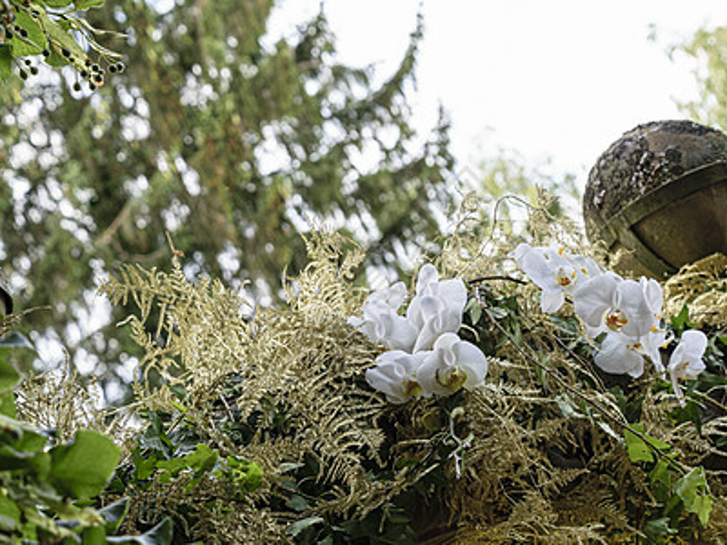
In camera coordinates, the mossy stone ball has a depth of 1.93 metres.
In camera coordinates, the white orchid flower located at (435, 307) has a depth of 1.41 metres.
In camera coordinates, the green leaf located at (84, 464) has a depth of 0.96 metres.
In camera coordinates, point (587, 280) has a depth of 1.51 metres.
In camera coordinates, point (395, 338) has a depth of 1.42 metres.
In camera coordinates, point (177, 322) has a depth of 1.47 metres.
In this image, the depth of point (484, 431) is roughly 1.35 metres.
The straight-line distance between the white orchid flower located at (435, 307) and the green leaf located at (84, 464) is 0.55 metres.
